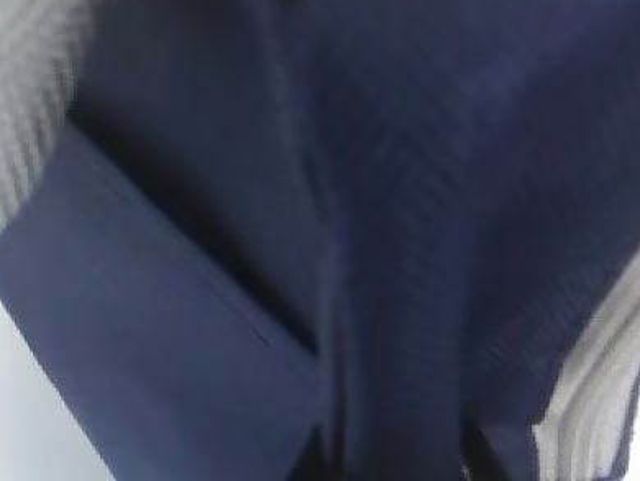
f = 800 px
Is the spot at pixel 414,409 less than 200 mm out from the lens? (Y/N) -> Y.
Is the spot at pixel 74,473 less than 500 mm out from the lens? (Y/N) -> Y.
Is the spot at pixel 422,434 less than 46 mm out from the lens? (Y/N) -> N.
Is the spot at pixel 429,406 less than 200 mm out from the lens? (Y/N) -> Y.
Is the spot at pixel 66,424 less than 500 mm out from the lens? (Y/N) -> Y.
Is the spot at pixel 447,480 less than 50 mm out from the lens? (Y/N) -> N.
